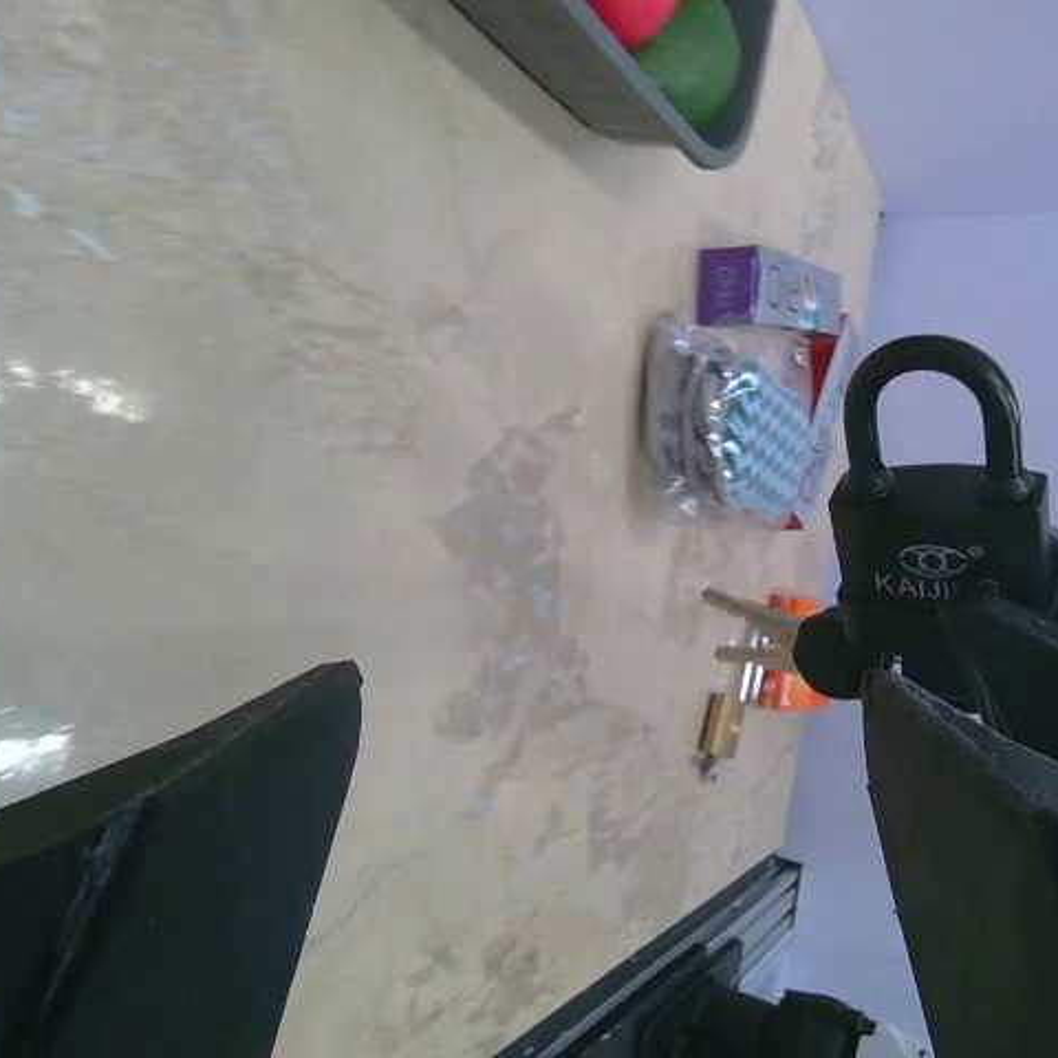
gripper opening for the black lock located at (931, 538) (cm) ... 5.3
